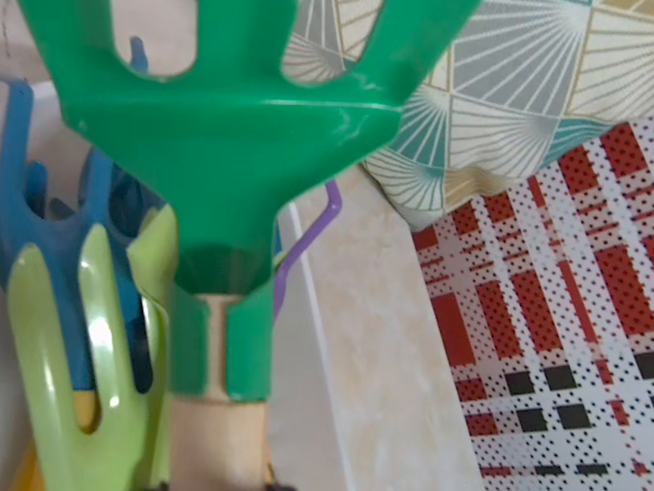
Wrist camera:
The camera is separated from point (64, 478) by 5.7 in.
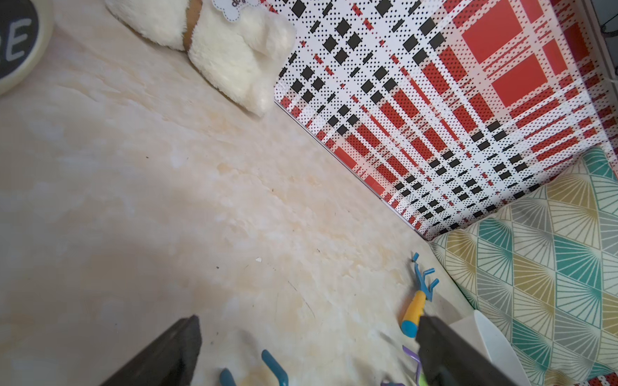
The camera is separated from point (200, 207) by 9.3 in.
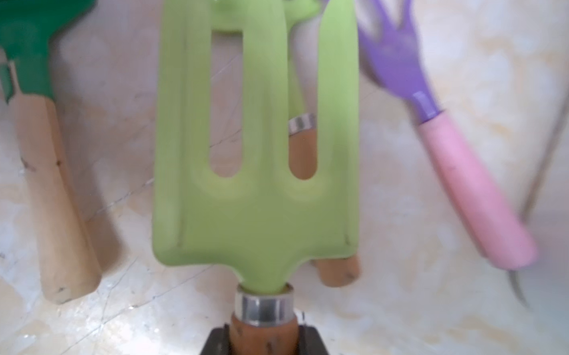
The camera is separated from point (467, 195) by 6.9 in.
